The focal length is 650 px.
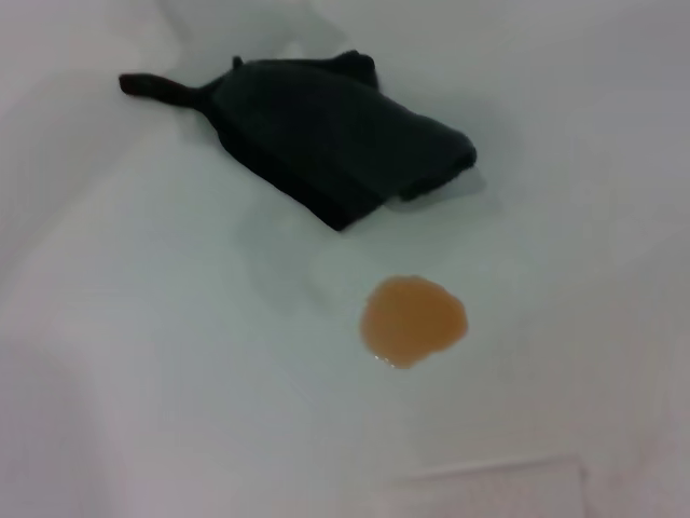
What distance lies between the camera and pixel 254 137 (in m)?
0.31

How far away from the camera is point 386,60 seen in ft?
1.15

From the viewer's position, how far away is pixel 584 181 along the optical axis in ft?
1.02

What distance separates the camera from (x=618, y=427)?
0.844 feet

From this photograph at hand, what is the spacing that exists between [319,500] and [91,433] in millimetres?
97

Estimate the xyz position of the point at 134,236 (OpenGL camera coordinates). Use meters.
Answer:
(-0.102, 0.011, -0.307)

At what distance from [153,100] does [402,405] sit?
0.673 ft

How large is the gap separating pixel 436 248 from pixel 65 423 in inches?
6.81

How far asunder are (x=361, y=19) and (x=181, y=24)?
10.1 centimetres

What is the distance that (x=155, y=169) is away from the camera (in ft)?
1.06

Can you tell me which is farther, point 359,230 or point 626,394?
point 359,230

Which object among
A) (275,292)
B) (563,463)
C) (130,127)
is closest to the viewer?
(563,463)

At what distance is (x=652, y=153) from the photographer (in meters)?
0.32

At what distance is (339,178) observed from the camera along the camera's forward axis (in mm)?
297

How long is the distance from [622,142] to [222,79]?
0.20m

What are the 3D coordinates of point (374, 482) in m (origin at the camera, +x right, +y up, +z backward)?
(0.009, -0.085, -0.252)

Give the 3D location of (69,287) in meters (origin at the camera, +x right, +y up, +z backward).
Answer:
(-0.127, -0.012, -0.296)

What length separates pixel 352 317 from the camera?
28.3 centimetres

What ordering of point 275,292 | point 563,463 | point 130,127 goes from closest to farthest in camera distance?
point 563,463 → point 275,292 → point 130,127

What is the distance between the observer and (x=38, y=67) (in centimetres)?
35.9

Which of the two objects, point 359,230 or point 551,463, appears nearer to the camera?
point 551,463

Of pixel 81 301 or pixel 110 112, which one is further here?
pixel 110 112

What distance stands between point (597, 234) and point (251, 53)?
204 mm
